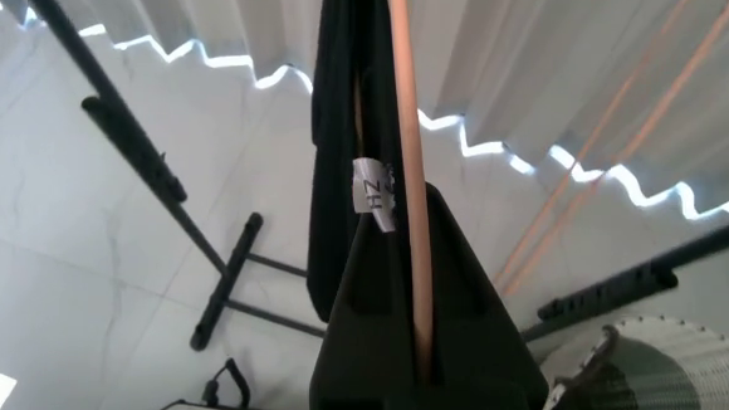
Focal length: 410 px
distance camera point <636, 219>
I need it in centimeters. 130.7 centimeters
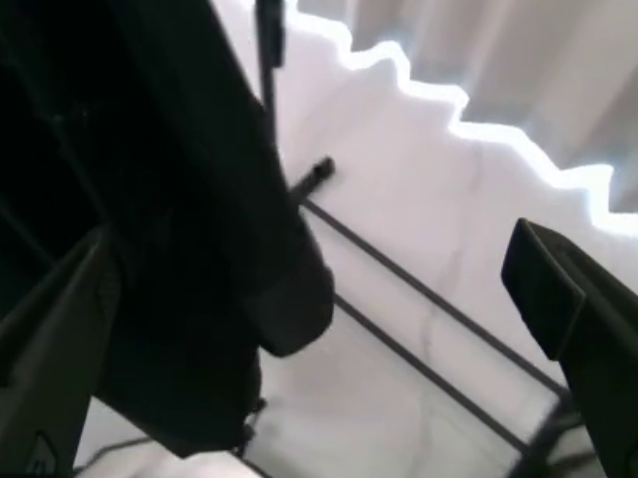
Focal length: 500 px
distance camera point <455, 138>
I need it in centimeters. 126.5 centimeters
